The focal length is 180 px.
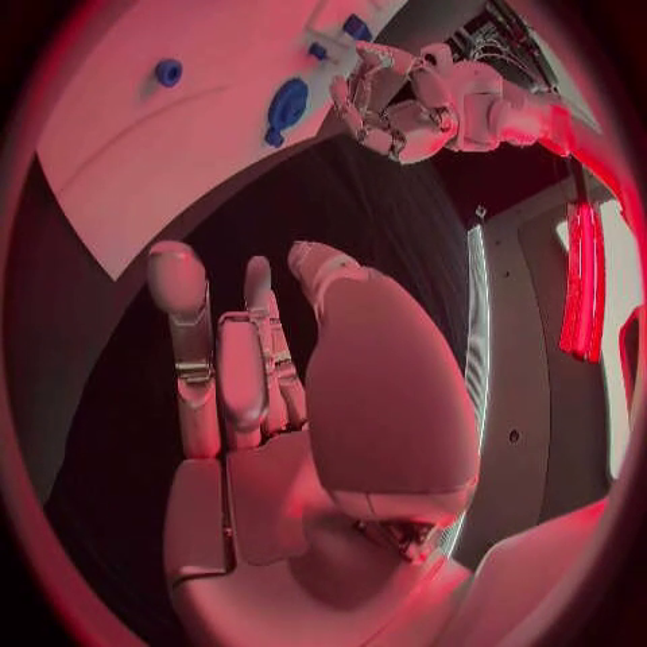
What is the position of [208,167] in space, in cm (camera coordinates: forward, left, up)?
(14.6, 11.8, 13.2)

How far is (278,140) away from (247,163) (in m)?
0.05

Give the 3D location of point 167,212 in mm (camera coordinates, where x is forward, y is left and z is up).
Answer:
(136, 155, 90)

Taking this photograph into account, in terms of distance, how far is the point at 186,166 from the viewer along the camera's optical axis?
11.9cm

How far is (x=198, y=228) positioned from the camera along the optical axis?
0.20 metres

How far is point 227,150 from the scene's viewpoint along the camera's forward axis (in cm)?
15.2

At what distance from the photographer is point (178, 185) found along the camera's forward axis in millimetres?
126

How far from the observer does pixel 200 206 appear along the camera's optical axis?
0.623ft

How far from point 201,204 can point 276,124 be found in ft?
0.41

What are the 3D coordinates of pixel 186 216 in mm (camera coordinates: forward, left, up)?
(173, 161, 103)

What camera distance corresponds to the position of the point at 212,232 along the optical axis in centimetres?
21.8

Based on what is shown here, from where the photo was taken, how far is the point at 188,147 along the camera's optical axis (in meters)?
0.10

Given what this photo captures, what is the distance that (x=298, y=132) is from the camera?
244 millimetres

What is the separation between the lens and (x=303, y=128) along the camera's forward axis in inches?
9.69
